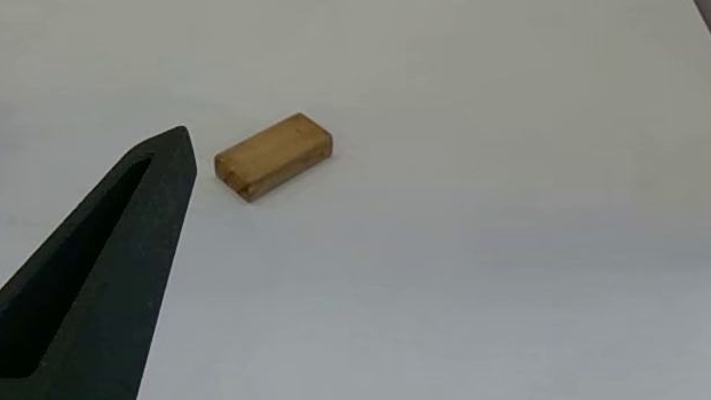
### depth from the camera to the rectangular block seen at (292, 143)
Roughly 40.1 cm from the viewpoint.

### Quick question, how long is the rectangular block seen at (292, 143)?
Estimated 6.2 cm.

